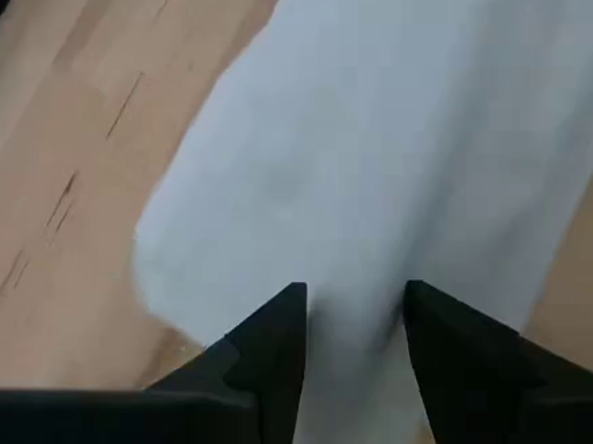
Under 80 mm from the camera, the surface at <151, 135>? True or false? False
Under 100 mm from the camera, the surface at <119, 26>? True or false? False
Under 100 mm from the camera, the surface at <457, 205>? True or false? False
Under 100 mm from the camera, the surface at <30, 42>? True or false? False
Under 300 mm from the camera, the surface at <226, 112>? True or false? True
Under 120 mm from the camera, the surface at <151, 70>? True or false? False
